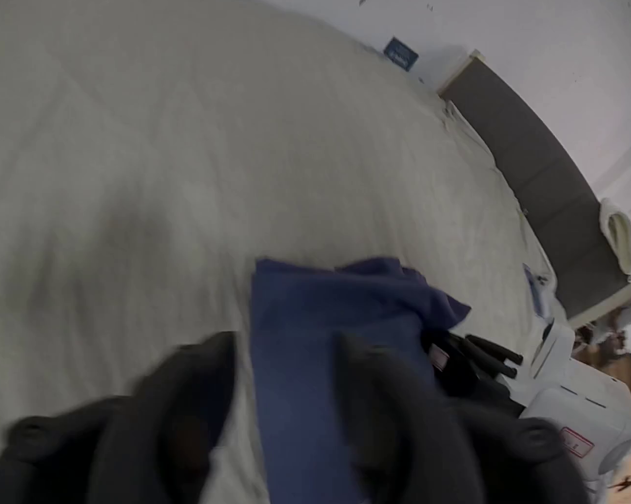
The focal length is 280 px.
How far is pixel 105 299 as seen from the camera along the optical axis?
0.136m

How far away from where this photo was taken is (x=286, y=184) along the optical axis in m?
0.268

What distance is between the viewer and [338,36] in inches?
29.65

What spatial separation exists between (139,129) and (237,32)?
345mm

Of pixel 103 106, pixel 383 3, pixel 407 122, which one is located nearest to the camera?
pixel 103 106

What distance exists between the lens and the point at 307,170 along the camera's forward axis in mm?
297

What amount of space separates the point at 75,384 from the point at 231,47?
1.525ft

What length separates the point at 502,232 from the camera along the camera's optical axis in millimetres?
633

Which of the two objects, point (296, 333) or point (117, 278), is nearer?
point (117, 278)

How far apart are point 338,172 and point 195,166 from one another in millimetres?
177

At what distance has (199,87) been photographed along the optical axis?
257 mm

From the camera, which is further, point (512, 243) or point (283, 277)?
point (512, 243)

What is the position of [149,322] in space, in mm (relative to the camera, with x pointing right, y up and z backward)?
(-100, -47, -148)

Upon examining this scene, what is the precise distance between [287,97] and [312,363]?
1.108 feet

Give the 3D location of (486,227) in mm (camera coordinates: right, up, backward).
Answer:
(405, 45, -576)

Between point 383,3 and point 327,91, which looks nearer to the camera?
point 327,91

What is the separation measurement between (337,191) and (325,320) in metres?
0.158

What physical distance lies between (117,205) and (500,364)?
33.5cm

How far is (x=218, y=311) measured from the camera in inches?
7.04

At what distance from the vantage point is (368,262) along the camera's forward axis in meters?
0.268

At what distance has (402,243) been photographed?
344mm

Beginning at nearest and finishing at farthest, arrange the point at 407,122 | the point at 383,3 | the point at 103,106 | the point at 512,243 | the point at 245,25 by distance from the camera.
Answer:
the point at 103,106 < the point at 245,25 < the point at 407,122 < the point at 512,243 < the point at 383,3

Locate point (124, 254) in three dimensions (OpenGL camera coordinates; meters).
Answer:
(-0.125, -0.005, -0.154)
